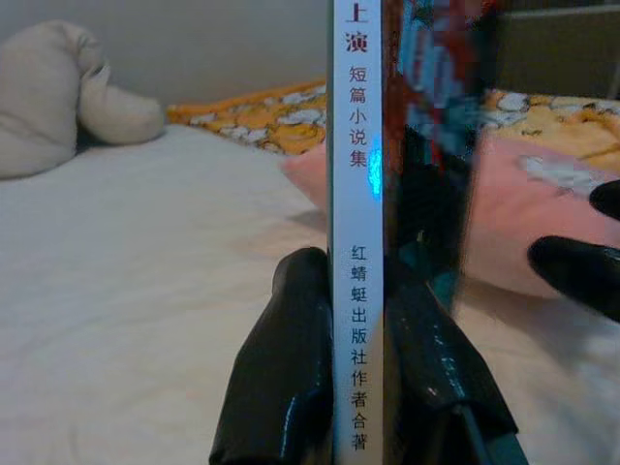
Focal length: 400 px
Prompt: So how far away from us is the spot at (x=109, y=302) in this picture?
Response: I'd estimate 44.9 cm.

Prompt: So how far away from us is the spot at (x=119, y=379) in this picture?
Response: I'd estimate 34.6 cm.

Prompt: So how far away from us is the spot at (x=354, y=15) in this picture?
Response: I'd estimate 8.0 cm.

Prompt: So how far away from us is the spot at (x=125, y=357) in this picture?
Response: I'd estimate 36.9 cm.

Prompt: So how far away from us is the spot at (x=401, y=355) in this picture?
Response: I'd estimate 6.4 cm.

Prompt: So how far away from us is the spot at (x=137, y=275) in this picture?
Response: I'd estimate 49.4 cm.

